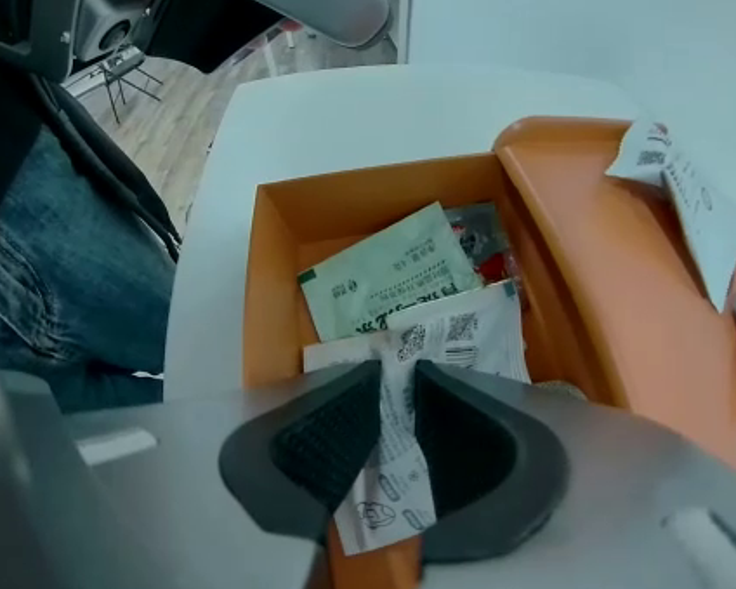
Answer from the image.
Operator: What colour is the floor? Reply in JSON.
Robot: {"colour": "light brown"}
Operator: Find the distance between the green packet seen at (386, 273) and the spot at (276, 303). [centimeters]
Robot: 5.5
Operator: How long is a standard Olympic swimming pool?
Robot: A standard Olympic swimming pool is 50 metres long.
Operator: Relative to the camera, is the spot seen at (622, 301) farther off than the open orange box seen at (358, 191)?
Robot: No.
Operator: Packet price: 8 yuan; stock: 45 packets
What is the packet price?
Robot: 8 yuan
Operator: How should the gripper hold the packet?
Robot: Gently, without squeezing or tearing it
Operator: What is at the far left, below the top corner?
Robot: A person's leg in jeans
